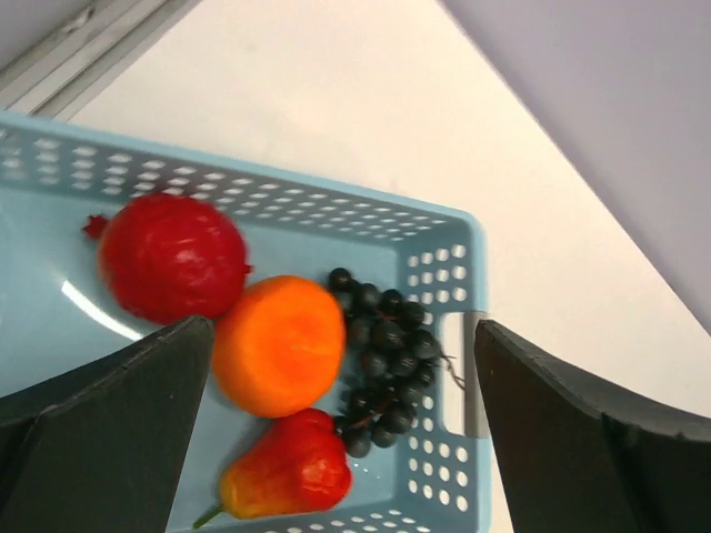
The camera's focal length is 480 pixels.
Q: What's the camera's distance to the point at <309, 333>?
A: 274 millimeters.
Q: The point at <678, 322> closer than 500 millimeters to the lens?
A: No.
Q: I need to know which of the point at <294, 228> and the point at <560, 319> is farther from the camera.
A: The point at <560, 319>.
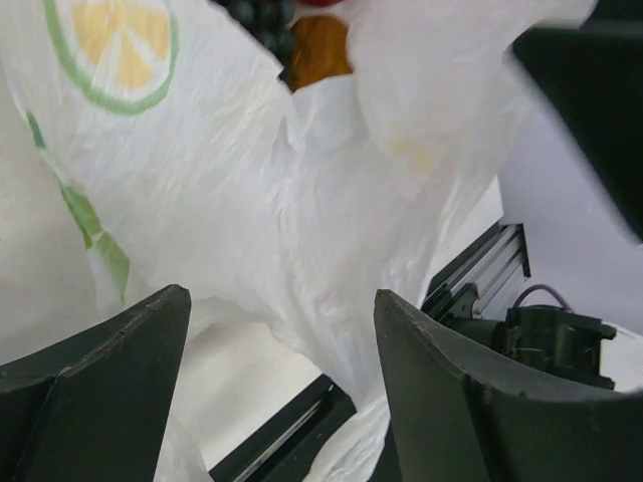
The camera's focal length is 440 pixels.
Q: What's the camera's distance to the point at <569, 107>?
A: 152 millimeters.
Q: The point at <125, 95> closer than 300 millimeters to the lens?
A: Yes.
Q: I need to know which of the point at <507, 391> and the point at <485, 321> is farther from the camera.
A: The point at <485, 321>.
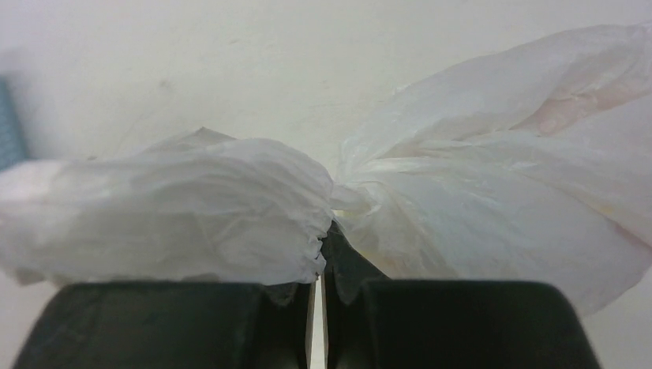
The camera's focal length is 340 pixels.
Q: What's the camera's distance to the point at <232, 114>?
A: 401 millimeters.
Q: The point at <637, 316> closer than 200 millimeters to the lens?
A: No.
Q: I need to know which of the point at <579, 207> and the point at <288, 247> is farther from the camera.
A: The point at <579, 207>.
